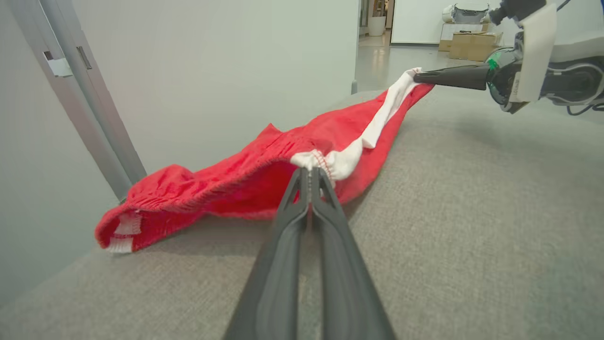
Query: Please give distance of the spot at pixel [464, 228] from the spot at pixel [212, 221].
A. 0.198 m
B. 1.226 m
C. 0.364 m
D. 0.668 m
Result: A
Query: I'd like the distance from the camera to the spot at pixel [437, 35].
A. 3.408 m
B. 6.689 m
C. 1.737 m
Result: A
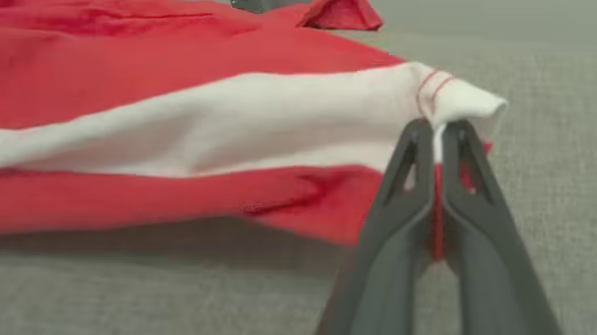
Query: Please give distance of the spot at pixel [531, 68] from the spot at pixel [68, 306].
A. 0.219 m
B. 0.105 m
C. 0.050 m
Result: A
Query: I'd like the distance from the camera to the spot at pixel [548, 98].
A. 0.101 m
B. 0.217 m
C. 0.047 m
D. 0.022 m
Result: B
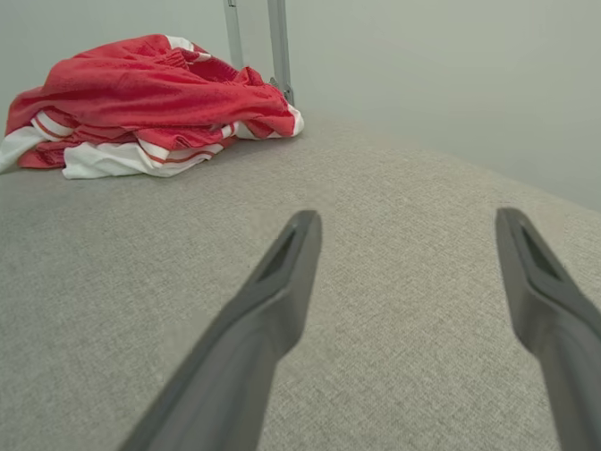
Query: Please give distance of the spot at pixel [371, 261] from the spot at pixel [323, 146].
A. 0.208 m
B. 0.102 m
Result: A
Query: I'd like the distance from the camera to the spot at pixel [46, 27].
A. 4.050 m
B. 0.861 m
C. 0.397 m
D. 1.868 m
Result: B
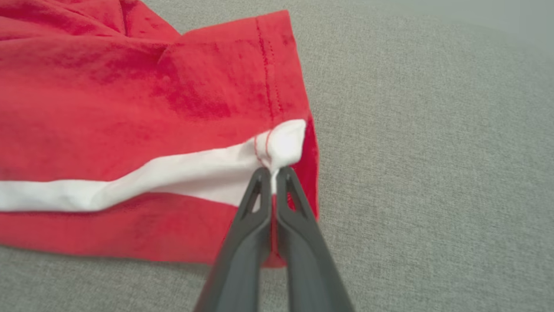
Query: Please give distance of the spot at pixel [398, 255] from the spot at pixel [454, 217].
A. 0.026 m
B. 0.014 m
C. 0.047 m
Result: C
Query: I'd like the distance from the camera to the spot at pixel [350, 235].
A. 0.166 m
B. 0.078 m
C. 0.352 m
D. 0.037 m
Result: A
